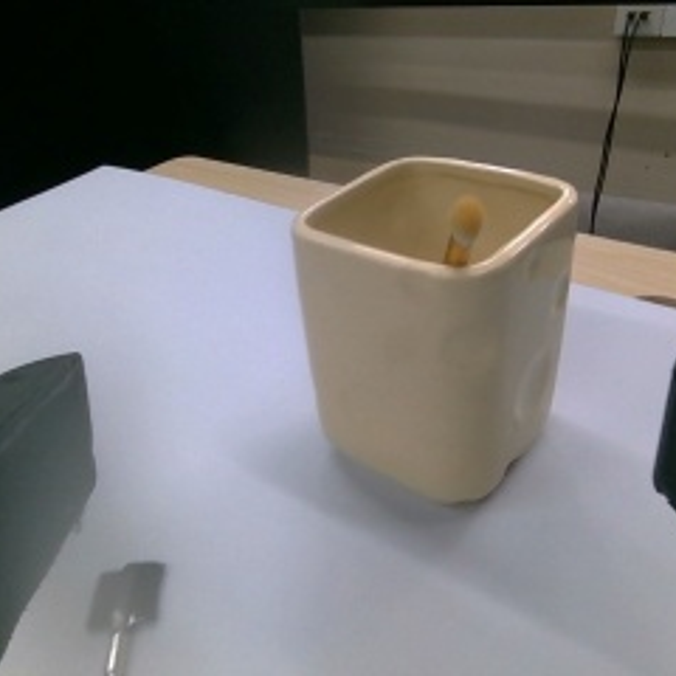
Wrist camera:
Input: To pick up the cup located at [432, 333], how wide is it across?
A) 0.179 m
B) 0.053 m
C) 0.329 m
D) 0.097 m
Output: D
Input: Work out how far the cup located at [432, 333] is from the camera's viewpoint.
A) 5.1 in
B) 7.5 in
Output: B
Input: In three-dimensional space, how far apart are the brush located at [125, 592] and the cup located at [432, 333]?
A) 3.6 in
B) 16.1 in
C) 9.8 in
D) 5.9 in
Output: D
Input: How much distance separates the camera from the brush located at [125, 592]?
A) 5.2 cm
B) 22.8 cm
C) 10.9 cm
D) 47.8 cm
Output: B
